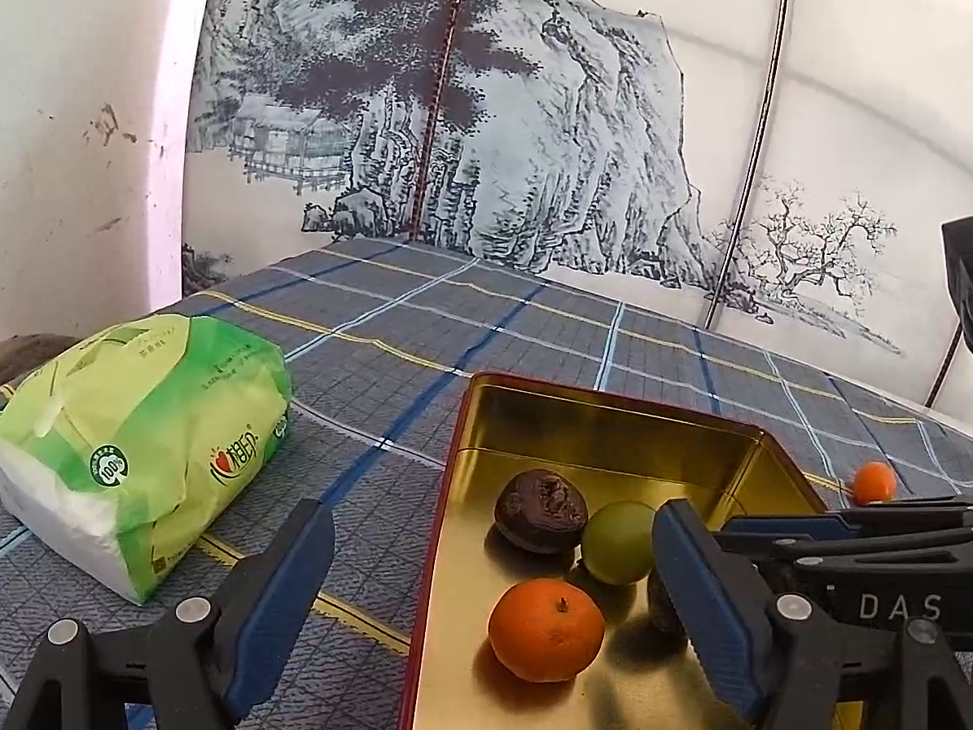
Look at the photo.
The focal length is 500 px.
the dark wrinkled fruit near [540, 512] width (metres): 0.039
the orange near [545, 630] depth from viewpoint (metres): 0.142
dist the dark wrinkled fruit near [540, 512] to the orange near [545, 630] (metres): 0.067
sensor-to-green fruit near [617, 538] distance (metres): 0.188
